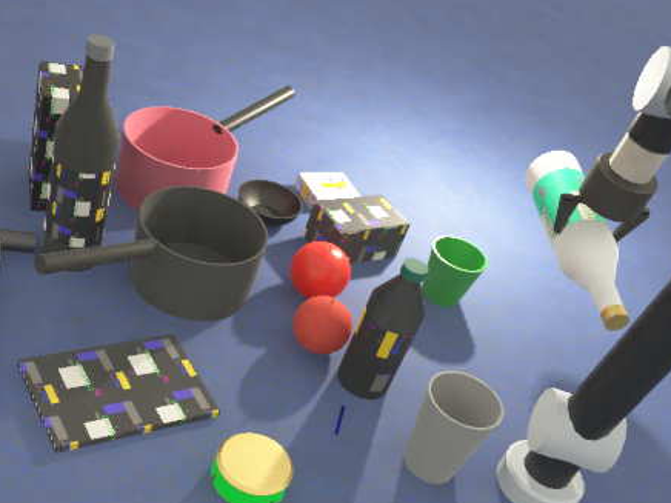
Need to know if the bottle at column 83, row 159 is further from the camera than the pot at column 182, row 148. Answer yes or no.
No
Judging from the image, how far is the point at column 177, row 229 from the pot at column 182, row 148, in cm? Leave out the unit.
21
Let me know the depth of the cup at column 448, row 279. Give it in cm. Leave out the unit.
128
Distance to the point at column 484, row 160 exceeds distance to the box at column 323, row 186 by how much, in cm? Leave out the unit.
32
